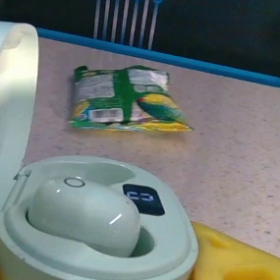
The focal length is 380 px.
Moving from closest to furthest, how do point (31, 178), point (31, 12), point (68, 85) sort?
point (31, 178) → point (68, 85) → point (31, 12)

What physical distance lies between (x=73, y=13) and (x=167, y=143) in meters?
0.420

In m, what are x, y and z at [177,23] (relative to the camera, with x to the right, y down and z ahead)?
(0.066, -0.208, 0.680)

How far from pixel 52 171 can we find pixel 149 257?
0.126 ft

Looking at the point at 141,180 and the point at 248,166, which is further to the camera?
the point at 248,166

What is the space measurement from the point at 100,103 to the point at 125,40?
324mm

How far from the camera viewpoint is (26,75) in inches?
3.79

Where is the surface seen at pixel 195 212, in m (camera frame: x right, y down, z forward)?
(0.045, 0.061, 0.338)

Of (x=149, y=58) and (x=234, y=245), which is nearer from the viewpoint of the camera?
(x=234, y=245)

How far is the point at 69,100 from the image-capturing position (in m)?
0.479

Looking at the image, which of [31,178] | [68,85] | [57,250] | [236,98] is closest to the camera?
[57,250]

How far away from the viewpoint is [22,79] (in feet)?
0.312

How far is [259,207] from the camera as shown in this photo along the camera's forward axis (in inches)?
14.09

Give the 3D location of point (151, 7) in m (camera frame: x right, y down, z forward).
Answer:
(0.021, -0.238, 0.677)

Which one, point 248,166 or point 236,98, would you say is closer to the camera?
point 248,166

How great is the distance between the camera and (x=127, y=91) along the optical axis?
45.6cm

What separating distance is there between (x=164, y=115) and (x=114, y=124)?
5.8 centimetres

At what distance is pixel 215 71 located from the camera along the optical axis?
0.683 meters

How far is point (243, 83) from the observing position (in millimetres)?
611

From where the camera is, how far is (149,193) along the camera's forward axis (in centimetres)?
9.0

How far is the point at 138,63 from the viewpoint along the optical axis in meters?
0.625

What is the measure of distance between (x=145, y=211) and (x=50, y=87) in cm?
45.0

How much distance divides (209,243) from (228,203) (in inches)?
11.26
